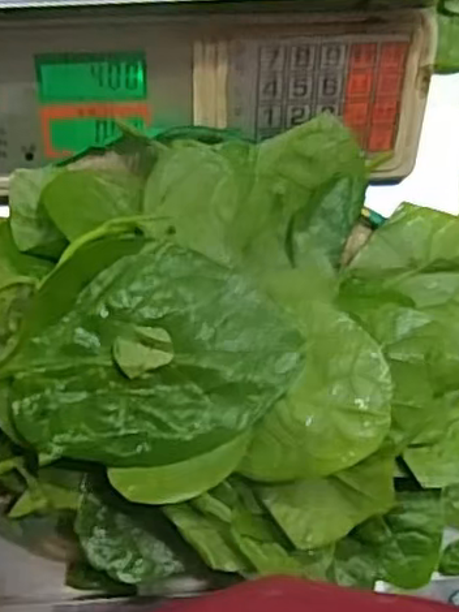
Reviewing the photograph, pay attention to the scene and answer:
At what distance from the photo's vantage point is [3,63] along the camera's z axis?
41.9 centimetres

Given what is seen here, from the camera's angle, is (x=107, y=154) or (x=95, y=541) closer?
(x=95, y=541)

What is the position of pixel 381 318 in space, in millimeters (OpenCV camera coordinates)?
(83, 7, 439)

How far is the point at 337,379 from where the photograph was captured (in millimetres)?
395

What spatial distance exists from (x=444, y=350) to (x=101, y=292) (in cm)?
18.6

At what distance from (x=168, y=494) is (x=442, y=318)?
0.208m

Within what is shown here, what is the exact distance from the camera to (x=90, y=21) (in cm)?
41.3

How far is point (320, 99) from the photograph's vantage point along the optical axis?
0.456 meters

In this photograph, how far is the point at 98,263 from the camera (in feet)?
1.306

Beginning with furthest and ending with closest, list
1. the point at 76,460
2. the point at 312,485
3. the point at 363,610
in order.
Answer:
the point at 312,485 > the point at 76,460 > the point at 363,610

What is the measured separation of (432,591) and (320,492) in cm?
9.8

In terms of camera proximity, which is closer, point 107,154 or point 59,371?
point 59,371

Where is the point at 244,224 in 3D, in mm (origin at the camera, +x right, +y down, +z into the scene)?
(8, -42, 415)

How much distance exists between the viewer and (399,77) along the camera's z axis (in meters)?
0.453

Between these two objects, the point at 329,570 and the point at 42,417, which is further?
the point at 329,570

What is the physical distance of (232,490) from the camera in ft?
1.325

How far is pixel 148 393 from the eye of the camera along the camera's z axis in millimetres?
393

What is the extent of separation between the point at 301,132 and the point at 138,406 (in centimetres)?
18.2

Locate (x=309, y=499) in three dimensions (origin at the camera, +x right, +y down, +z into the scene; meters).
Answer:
(0.042, 0.103, 0.422)

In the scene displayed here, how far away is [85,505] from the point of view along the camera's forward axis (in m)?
0.409

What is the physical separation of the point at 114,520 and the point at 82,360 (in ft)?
0.290

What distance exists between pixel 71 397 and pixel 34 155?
15.0 cm

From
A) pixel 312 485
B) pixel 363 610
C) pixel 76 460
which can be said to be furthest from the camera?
pixel 312 485
